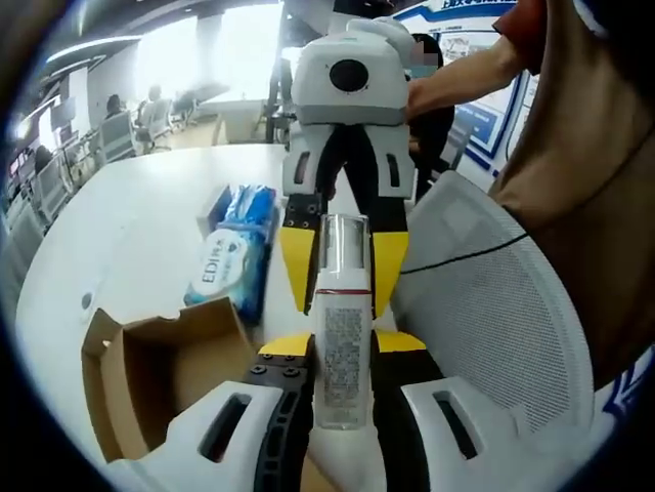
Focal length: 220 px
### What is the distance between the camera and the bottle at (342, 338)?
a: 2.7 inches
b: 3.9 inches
b

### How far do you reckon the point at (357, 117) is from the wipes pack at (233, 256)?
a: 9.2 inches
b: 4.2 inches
a

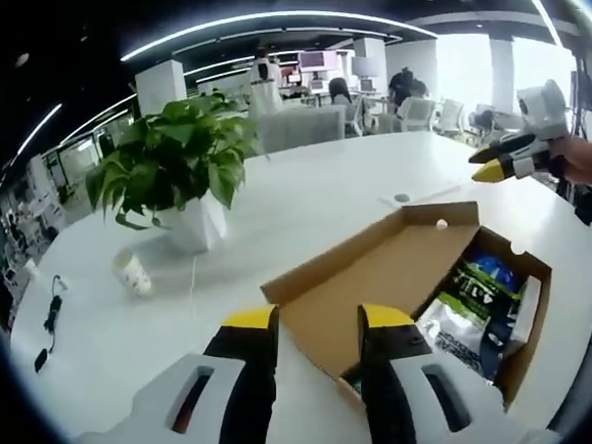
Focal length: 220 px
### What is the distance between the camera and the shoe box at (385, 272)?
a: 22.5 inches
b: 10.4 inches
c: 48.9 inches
b

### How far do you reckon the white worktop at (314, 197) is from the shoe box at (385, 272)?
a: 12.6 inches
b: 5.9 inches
a

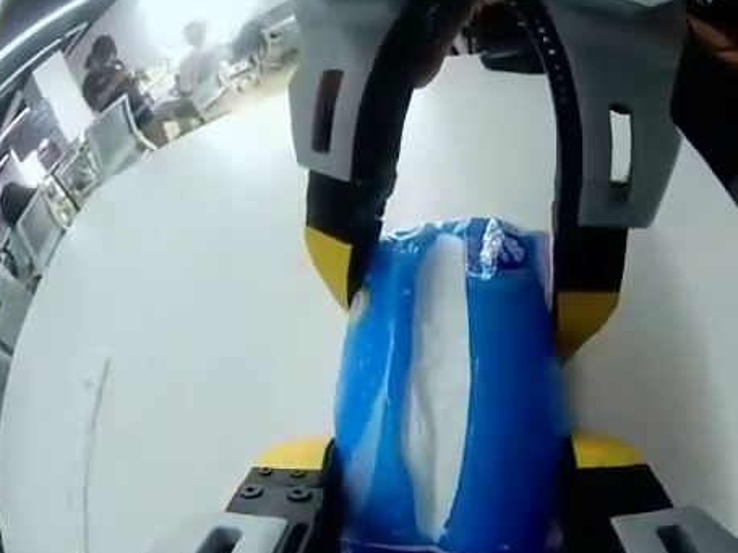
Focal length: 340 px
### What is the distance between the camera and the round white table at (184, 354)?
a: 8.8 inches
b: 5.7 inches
a

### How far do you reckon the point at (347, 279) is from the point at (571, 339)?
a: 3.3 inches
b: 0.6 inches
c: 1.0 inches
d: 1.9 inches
a

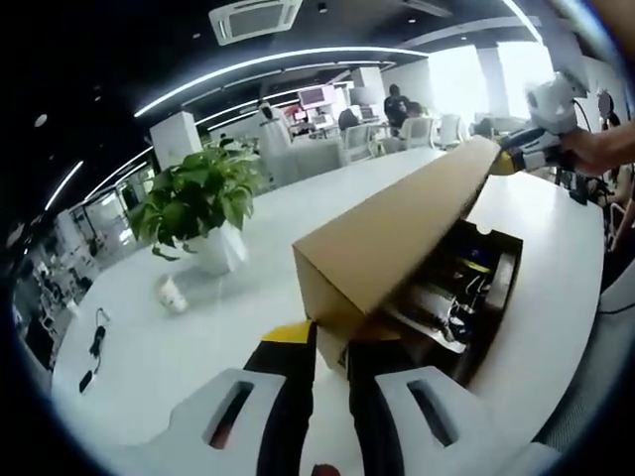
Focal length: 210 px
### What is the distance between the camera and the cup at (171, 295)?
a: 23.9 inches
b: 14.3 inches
b

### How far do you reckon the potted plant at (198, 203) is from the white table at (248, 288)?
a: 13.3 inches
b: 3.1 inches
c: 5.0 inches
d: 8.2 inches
d

